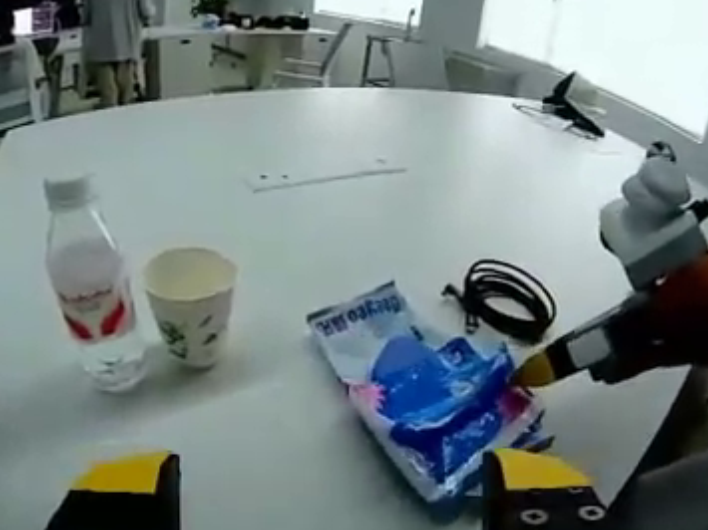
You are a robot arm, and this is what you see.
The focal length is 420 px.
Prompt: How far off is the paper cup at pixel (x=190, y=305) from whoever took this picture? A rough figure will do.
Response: About 28 cm.

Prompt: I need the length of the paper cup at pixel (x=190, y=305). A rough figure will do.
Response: 9 cm or so.

